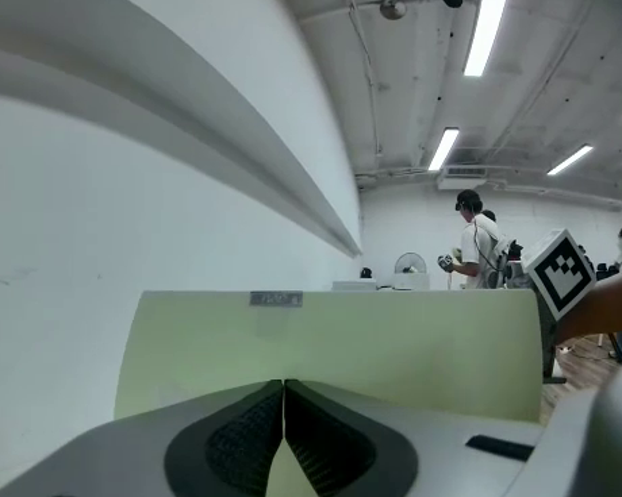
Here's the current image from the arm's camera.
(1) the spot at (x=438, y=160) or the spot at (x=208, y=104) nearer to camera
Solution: spot at (x=208, y=104)
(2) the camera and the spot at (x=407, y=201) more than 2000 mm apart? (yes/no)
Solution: yes
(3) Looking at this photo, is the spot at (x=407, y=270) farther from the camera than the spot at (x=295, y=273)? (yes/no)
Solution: yes
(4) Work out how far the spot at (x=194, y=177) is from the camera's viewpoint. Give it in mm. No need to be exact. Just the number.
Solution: 484
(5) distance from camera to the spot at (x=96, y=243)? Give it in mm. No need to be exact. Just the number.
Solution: 244
